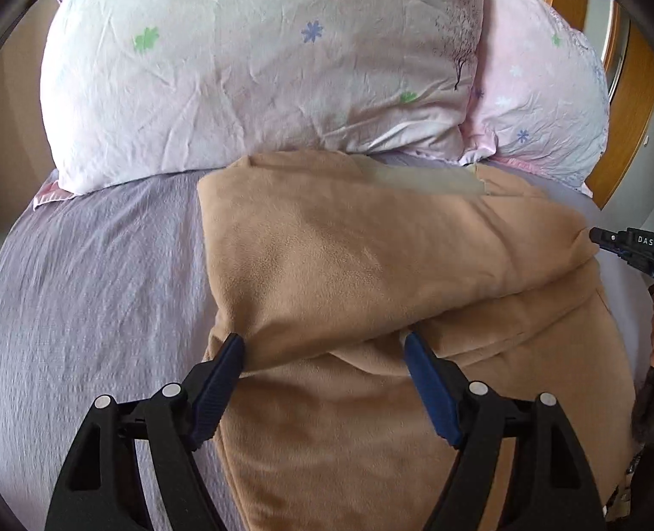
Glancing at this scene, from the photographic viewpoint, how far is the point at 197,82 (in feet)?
0.49

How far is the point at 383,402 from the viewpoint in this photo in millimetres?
119

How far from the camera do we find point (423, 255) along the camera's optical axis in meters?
0.15

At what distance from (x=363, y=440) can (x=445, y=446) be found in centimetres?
4.6

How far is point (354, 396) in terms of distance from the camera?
0.391ft

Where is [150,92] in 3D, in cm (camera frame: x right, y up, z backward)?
(-14.0, 13.9, -14.2)

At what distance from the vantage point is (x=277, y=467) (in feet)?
0.30

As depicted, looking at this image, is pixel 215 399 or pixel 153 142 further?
pixel 153 142

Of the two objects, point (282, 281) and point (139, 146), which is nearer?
point (282, 281)

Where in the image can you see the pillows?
(258, 85)

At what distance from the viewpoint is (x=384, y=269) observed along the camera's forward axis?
13.8 cm

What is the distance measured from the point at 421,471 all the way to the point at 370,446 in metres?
0.03

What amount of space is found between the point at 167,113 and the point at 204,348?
0.18 m

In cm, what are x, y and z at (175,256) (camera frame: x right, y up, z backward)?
(-10.7, 0.7, -16.5)

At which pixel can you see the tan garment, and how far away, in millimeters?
(369, 264), 137 millimeters

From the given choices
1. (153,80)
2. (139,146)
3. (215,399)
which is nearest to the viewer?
(215,399)

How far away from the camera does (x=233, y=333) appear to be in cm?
10.7

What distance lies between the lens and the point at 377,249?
14.8 centimetres

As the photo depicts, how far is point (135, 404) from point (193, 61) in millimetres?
221
